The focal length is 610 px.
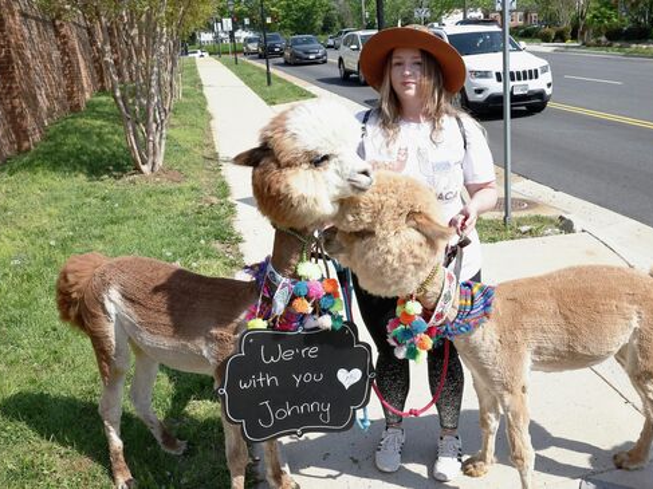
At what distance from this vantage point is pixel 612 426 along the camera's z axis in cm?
316

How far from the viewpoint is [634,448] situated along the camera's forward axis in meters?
2.85

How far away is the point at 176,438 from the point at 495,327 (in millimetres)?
1885

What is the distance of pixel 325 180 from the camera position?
2.01 m

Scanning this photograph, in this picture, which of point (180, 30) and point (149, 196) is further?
point (180, 30)

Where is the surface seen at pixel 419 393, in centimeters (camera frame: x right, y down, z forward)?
(56, 90, 364)

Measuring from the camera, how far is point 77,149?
1103 centimetres

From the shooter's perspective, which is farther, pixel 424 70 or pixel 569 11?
pixel 569 11

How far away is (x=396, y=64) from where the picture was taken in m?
2.70

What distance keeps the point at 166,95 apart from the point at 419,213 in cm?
1115

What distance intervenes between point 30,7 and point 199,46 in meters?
54.2

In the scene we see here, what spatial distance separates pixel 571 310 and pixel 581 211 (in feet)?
17.3

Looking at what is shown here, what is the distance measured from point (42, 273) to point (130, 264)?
3319 millimetres

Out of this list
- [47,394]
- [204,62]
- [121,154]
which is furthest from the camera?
[204,62]

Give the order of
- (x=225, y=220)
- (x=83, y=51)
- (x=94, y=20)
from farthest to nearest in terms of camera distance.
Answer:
(x=83, y=51) > (x=94, y=20) > (x=225, y=220)

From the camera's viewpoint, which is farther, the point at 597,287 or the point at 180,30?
the point at 180,30

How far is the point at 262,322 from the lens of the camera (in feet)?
7.81

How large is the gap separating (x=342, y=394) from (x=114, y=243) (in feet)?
14.7

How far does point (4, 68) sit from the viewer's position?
1098 centimetres

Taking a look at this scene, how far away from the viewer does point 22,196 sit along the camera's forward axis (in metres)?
8.40

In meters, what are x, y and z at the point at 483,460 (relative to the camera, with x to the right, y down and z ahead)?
(0.77, 1.05, 2.92)

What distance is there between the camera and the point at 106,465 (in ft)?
10.6

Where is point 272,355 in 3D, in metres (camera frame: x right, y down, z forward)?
(-0.21, 0.44, 2.40)
